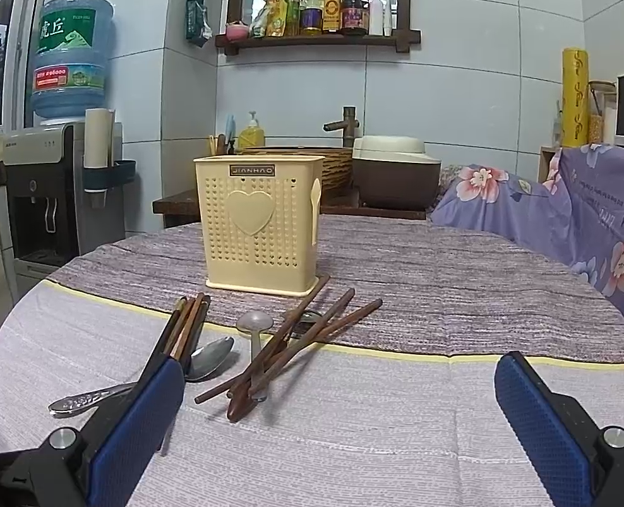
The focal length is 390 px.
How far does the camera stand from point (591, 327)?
33.3 cm

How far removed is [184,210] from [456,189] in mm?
762

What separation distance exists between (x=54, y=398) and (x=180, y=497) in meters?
0.145

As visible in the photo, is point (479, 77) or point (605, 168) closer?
point (605, 168)

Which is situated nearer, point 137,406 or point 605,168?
point 137,406

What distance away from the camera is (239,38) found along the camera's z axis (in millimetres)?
1274

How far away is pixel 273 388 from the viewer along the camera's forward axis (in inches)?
10.92

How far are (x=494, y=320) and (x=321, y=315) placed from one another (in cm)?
17.9

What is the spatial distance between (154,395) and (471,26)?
1.537 meters

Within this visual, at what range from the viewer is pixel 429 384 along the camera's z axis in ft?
0.904

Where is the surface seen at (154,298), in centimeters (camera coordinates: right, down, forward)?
(-18.4, 5.3, 42.6)

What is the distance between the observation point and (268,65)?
4.498 feet

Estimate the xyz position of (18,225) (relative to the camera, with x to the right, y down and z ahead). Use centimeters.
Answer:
(-94.7, -8.4, 98.5)

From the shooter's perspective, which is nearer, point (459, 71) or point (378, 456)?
point (378, 456)

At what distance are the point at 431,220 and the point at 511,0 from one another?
3.299 ft

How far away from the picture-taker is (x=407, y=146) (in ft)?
3.014

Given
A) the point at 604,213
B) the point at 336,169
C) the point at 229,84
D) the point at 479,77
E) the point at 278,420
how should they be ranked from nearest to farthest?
the point at 278,420
the point at 604,213
the point at 336,169
the point at 479,77
the point at 229,84

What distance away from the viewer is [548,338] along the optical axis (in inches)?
12.49

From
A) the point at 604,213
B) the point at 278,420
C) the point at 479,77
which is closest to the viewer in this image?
the point at 278,420

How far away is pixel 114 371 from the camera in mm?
283

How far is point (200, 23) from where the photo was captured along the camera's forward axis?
1111mm

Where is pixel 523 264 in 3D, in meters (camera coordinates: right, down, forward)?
(0.319, 0.018, 0.528)

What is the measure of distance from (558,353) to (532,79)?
131.8 cm
